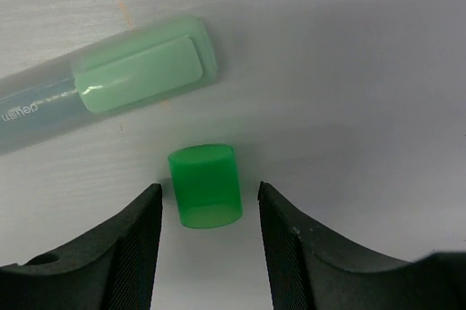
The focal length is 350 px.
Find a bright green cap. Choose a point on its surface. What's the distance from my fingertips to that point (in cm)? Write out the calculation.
Where the fingertips would meet: at (208, 195), depth ~ 14.9 cm
Bright green cap: at (203, 169), depth ~ 13.1 cm
Ahead = object depth - fingertip depth = 13.1 - 14.9 = -1.8 cm
Right of the fingertips ~ -0.2 cm
Down from the fingertips ~ -1.2 cm
Distance = sqrt(ahead**2 + right**2 + down**2) = sqrt((-1.8)**2 + (-0.2)**2 + (-1.2)**2) = 2.2 cm
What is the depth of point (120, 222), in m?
0.104
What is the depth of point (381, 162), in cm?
14.8
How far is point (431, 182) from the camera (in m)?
0.153
